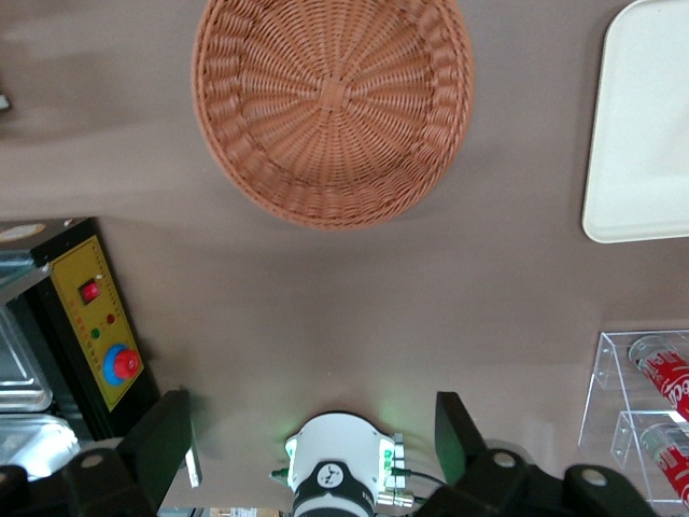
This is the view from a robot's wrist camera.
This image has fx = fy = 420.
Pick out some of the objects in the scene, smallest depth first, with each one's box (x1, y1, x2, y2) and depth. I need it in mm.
- round wicker basket: [193, 0, 474, 229], 478 mm
- white rectangular tray: [582, 0, 689, 243], 501 mm
- red soda can: [629, 335, 689, 421], 526 mm
- black yellow machine: [0, 219, 159, 444], 527 mm
- clear acrylic rack: [579, 330, 689, 517], 646 mm

